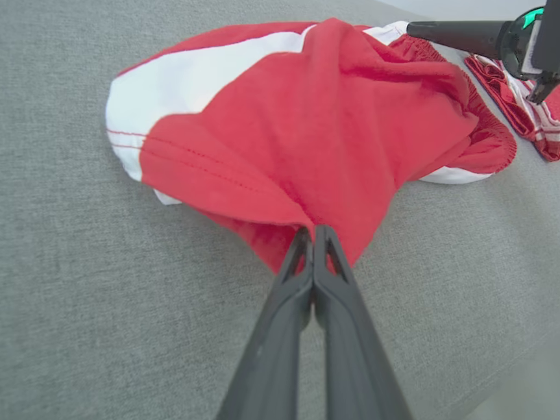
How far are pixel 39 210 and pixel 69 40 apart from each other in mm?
105

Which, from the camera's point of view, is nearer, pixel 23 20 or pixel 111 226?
pixel 111 226

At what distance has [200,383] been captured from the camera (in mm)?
130

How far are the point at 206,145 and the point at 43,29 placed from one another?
135 mm

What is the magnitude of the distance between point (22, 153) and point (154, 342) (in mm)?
98

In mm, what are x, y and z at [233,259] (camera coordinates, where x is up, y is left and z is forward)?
(-23, 22, 154)

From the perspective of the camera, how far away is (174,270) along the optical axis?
14.3 centimetres

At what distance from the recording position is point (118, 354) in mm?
125

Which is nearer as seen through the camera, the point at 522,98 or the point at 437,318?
the point at 437,318

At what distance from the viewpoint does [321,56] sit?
6.90 inches

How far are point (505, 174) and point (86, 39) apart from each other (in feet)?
1.124

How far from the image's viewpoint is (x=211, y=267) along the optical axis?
149 mm

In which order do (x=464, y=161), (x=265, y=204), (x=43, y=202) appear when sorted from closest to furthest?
(x=265, y=204), (x=43, y=202), (x=464, y=161)

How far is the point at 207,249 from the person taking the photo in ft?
0.497

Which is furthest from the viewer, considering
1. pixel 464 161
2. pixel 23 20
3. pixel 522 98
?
pixel 522 98

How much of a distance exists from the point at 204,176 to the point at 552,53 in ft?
0.705

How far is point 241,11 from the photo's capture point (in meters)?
0.254

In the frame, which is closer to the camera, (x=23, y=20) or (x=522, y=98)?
(x=23, y=20)

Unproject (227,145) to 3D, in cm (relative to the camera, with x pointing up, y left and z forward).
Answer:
(2.8, 2.3, 14.0)

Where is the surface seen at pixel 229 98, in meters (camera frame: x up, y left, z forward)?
(0.053, 0.024, 0.152)

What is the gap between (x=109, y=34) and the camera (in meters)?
0.191

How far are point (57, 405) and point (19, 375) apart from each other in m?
0.016

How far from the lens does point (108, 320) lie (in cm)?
12.8
